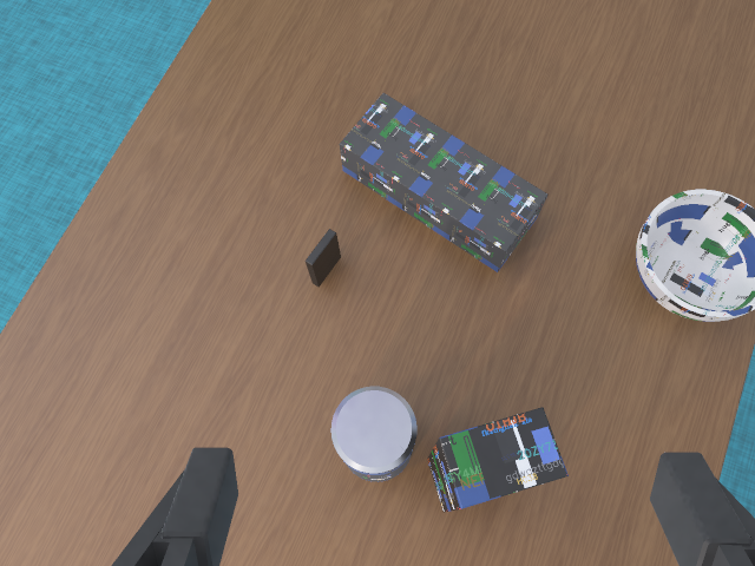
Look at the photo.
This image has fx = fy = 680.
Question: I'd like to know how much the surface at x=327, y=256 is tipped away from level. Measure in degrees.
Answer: 89 deg

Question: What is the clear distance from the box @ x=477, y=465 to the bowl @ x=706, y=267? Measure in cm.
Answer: 18.5 cm

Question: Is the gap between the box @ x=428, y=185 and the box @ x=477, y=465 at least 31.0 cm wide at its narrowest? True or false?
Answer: false

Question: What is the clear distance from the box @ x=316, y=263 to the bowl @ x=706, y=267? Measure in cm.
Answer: 28.3 cm

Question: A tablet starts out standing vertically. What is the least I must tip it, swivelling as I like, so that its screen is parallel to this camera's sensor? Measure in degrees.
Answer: 71 deg

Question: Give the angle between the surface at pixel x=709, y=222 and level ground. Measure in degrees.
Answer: 60 deg

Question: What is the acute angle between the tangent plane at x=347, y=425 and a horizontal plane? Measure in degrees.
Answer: 0 deg

